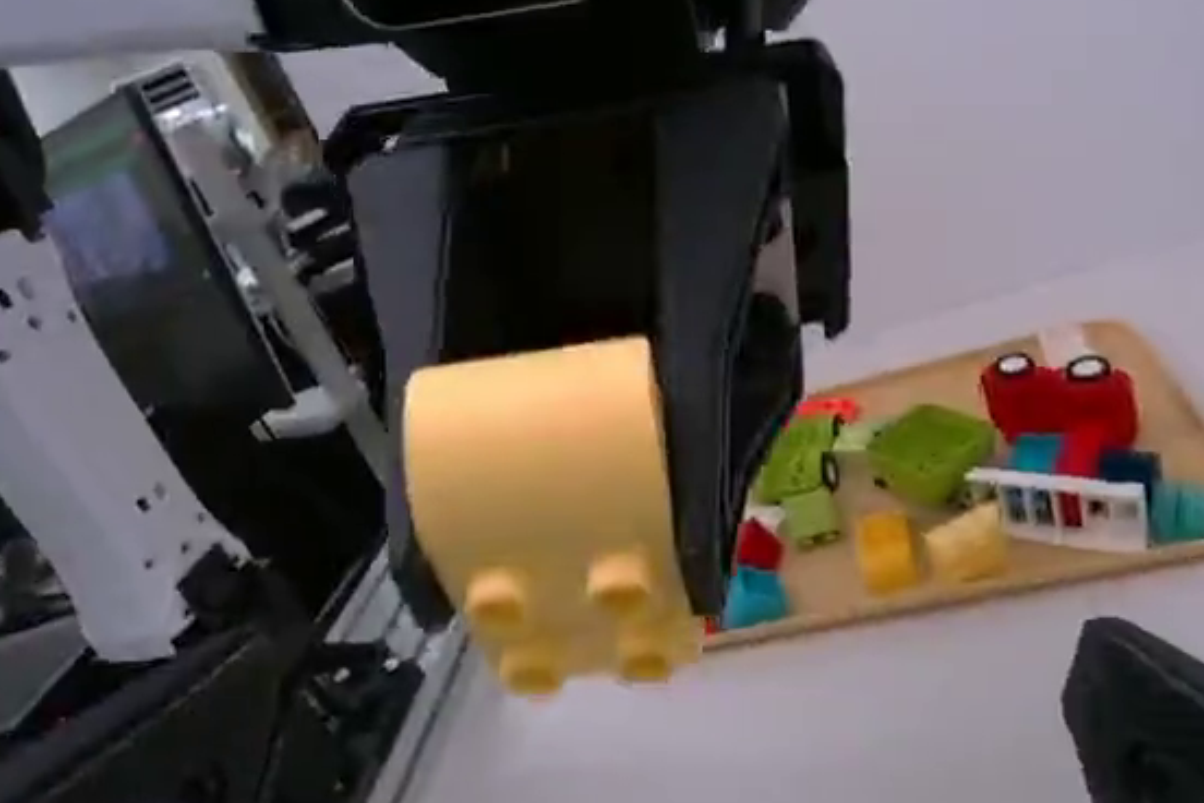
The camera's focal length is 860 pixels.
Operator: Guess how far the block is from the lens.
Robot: About 10.5 cm.
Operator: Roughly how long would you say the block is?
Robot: About 4.6 cm.
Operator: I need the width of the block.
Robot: About 3.1 cm.
